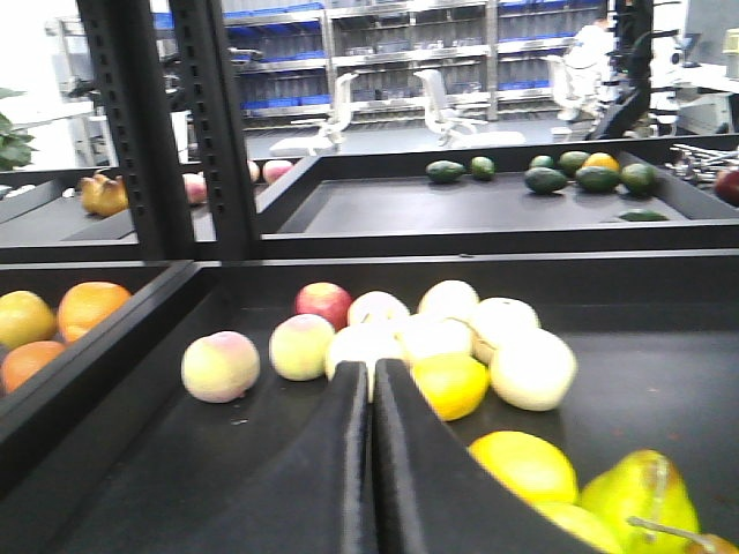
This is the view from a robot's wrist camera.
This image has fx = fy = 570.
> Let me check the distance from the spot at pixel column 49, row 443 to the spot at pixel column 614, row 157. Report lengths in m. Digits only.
1.38
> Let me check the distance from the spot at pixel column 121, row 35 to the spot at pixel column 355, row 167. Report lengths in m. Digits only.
0.84
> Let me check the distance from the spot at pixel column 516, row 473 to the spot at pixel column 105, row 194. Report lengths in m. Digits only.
1.26
